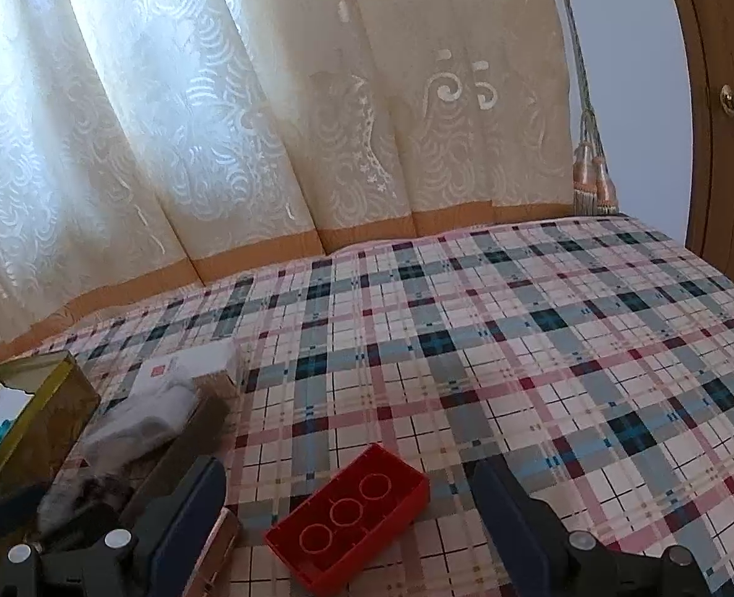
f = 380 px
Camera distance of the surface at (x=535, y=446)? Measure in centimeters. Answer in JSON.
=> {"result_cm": 16.2}
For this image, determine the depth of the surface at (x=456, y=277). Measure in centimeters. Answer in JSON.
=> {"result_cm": 32.2}
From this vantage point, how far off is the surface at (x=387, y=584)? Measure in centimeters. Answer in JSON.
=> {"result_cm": 11.6}
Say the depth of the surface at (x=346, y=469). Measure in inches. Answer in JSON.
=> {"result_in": 5.7}
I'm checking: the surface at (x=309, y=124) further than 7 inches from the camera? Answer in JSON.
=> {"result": true}
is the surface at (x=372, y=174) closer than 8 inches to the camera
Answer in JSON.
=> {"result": false}
